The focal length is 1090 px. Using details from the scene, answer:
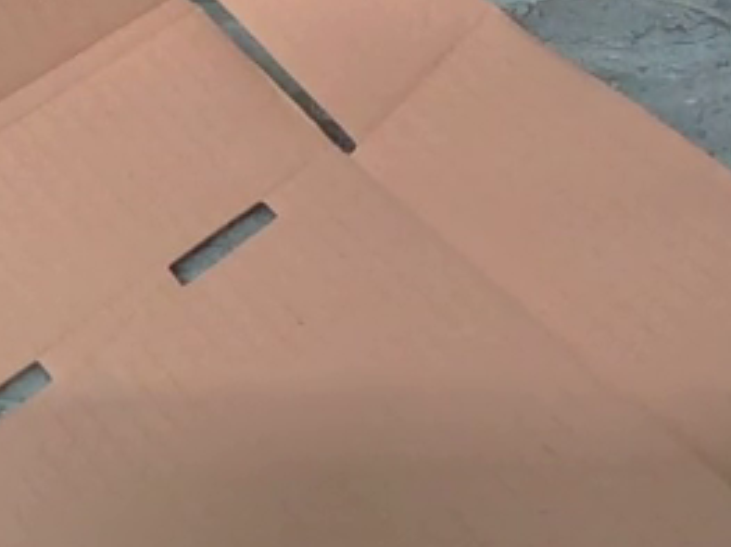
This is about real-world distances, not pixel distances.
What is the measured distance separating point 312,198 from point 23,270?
0.167 feet

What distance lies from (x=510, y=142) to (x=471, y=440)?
6.0 cm

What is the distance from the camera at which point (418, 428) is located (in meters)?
0.17

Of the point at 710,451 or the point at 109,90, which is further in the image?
the point at 109,90

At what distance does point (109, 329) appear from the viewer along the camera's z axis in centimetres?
18.1

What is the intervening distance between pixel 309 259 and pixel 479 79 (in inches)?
2.02

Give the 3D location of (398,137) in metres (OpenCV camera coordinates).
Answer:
(0.006, -0.025, 0.201)

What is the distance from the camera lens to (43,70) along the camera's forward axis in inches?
7.87

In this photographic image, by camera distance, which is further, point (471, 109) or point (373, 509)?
point (471, 109)

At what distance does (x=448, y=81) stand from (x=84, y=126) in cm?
6.9

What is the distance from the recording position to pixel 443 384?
17.4 cm

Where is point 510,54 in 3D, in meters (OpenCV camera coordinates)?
(0.029, -0.043, 0.212)

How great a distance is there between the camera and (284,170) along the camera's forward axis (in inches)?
7.79

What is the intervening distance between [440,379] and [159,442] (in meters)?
0.04

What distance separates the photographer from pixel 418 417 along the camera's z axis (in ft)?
0.56

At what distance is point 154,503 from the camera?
16.5 cm

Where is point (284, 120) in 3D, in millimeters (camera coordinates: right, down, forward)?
(-15, -29, 204)

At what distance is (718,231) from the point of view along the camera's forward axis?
18.8 cm

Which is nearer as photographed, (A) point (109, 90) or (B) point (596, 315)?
(B) point (596, 315)

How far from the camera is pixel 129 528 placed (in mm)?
163
